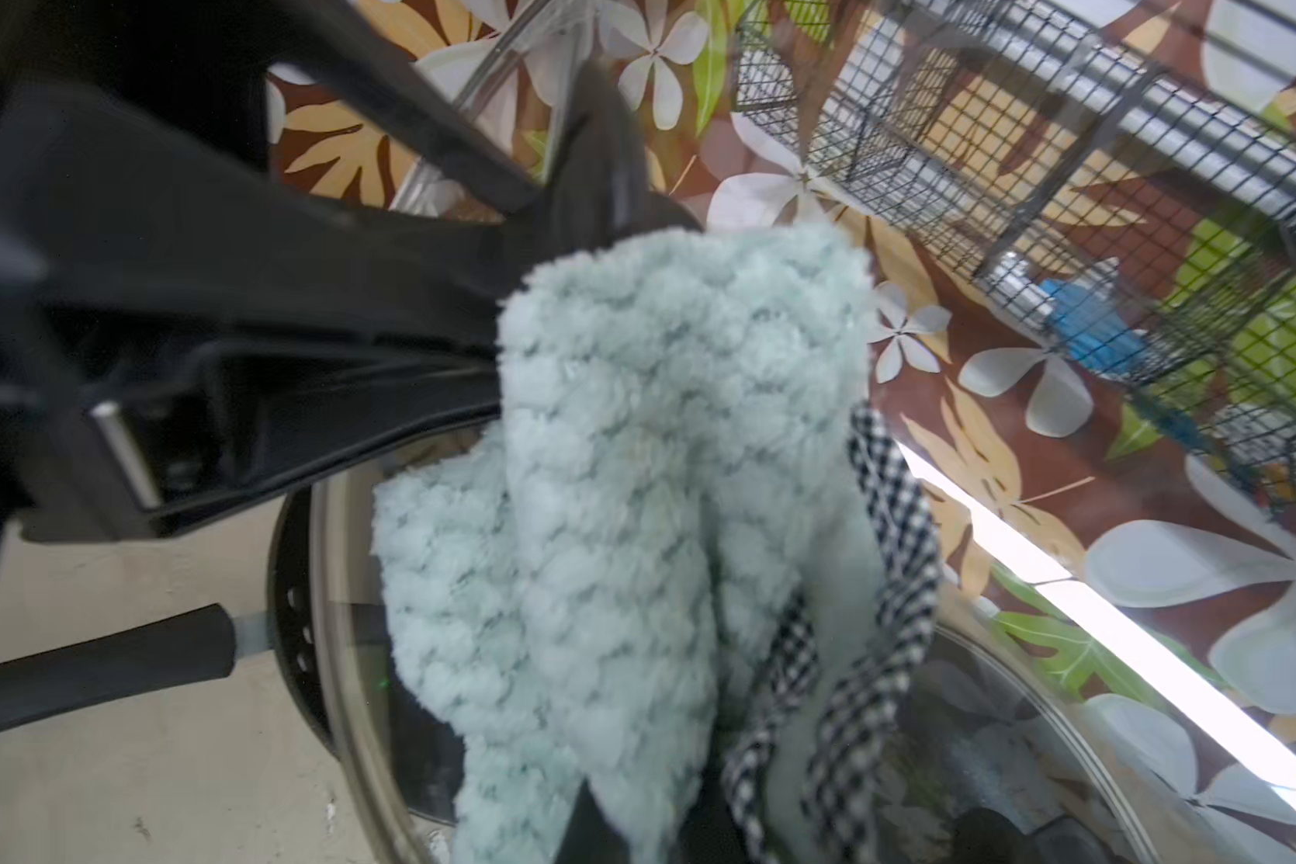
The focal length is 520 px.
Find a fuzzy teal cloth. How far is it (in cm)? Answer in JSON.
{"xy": [600, 556], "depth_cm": 6.8}
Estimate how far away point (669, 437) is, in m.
0.073
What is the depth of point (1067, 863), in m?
0.273
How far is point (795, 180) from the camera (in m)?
0.548
